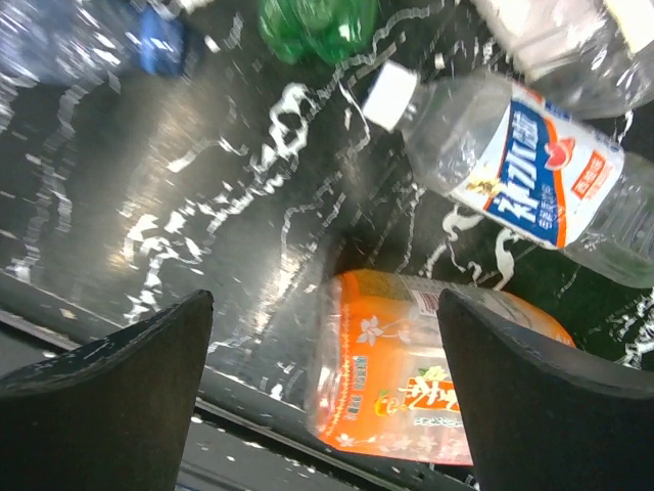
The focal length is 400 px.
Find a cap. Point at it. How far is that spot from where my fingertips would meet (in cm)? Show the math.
Where the fingertips would meet: at (326, 302), depth ≈ 14.9 cm
Cap: at (391, 92), depth ≈ 20.0 cm
Forward = object depth - fingertip depth = 20.0 - 14.9 = 5.1 cm
Right of the fingertips ≈ 3.2 cm
Down from the fingertips ≈ -9.8 cm
Total distance = sqrt(forward^2 + right^2 + down^2) = sqrt(5.1^2 + 3.2^2 + (-9.8)^2) = 11.5 cm
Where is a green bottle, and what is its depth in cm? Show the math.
Position in the image: (332, 30)
Edge pixels: (261, 32), (372, 32)
Size in pixels = 372 - 261 = 111 px
True size ≈ 5.3 cm
Distance = focal length * true size / size in pixels = 400 * 5.3 / 111 = 19.1 cm
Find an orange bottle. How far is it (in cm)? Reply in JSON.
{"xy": [380, 394], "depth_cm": 20.9}
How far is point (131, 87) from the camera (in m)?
0.238
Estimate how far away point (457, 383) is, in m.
0.128
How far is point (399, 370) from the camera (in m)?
0.206
